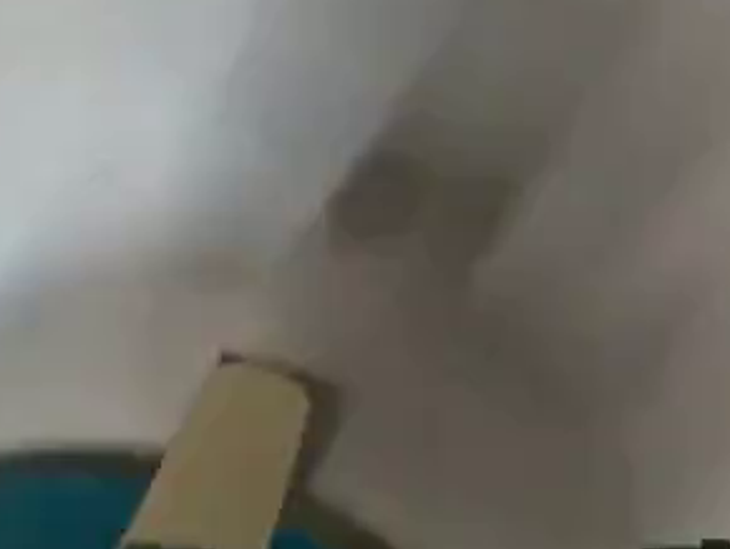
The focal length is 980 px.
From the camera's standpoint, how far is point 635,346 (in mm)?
272

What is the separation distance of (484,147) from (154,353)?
0.395 feet

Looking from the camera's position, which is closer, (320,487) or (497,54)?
(497,54)

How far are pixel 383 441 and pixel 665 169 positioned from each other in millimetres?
125

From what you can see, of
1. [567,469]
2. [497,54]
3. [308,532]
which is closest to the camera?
[497,54]

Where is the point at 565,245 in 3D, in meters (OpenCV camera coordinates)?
(0.054, -0.008, 0.256)

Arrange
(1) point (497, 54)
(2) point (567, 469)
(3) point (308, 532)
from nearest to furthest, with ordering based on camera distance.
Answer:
1. (1) point (497, 54)
2. (2) point (567, 469)
3. (3) point (308, 532)

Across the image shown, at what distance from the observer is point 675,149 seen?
235 millimetres

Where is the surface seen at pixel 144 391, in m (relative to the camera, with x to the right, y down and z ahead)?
(-0.066, 0.036, 0.308)

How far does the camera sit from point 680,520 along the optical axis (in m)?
0.309

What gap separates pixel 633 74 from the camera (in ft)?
0.739

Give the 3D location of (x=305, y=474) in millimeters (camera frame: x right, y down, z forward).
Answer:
(-18, 65, 320)

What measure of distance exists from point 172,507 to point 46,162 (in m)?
0.095

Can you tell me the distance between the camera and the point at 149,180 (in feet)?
0.863

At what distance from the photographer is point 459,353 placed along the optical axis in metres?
0.282

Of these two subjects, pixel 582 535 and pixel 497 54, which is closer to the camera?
pixel 497 54

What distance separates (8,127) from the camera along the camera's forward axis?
0.854ft

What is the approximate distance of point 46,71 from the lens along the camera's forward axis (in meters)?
0.249

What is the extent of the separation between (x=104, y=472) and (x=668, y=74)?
0.719 feet

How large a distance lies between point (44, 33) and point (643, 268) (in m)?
0.162

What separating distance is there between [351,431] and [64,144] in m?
0.119

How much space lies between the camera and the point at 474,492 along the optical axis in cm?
31.5
